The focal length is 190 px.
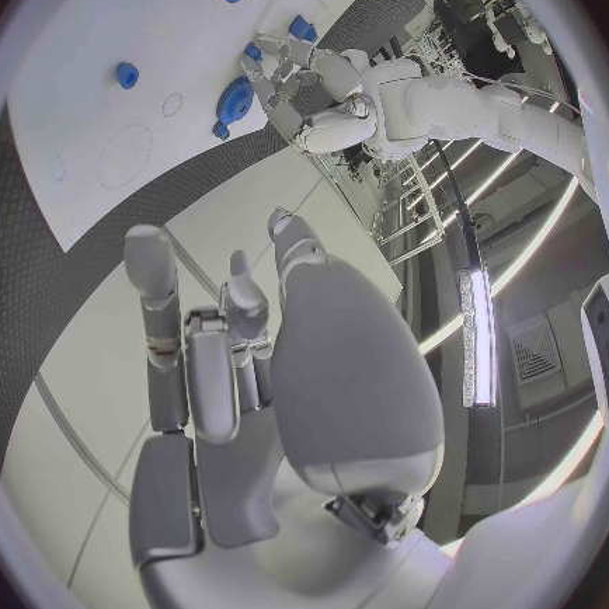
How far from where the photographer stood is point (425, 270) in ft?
7.081

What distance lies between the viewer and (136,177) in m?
0.148

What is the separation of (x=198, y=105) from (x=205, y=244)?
35.40 inches

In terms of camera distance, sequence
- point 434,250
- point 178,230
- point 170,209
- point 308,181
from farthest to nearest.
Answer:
point 434,250, point 308,181, point 178,230, point 170,209

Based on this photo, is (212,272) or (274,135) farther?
(212,272)

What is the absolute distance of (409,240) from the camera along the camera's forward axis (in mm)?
2278

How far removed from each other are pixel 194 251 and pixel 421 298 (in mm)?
2369

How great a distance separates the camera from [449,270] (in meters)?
1.895

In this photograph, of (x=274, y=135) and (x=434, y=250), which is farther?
(x=434, y=250)

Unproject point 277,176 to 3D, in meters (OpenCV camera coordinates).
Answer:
(-0.152, -0.590, 0.978)

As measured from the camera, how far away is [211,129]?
20.5cm

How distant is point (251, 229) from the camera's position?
3.234ft

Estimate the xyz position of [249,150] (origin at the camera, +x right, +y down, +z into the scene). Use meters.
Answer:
(-0.131, -0.297, 0.383)

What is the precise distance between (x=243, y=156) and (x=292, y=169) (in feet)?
2.339

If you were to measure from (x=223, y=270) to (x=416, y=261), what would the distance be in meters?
2.314

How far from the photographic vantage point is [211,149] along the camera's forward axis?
25.1 cm

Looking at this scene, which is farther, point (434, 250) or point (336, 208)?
point (434, 250)

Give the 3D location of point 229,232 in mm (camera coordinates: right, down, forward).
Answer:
(-414, -319, 963)

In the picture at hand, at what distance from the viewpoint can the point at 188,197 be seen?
0.307 meters

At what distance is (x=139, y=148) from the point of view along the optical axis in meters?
0.122

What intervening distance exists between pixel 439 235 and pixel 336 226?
706mm

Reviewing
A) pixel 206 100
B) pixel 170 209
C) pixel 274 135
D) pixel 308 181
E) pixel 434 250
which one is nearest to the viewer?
pixel 206 100

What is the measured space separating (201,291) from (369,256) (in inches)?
41.52
